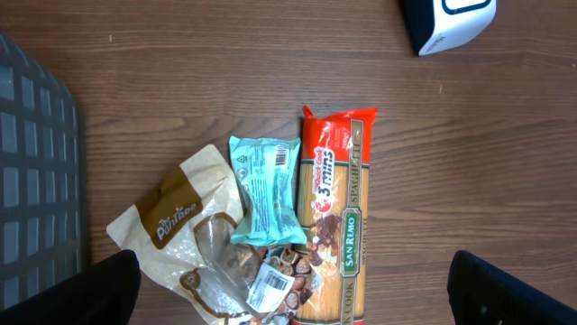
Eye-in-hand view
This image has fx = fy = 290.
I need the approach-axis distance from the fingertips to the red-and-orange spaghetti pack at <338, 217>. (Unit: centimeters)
20.4 cm
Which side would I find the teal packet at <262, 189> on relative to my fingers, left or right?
Left
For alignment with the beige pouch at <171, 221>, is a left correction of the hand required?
Yes
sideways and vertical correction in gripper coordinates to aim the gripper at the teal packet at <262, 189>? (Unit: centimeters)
3.1 cm left, 9.9 cm down
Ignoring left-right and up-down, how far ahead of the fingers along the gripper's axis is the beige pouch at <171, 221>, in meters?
0.181 m
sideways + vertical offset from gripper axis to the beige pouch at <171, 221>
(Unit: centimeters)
12.6 cm left, 12.0 cm down
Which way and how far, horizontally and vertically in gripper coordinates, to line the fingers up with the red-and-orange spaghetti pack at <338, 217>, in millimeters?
55 mm right, 130 mm down
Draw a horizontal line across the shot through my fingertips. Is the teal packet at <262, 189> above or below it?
Above
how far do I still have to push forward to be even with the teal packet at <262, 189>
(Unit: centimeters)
21.3 cm
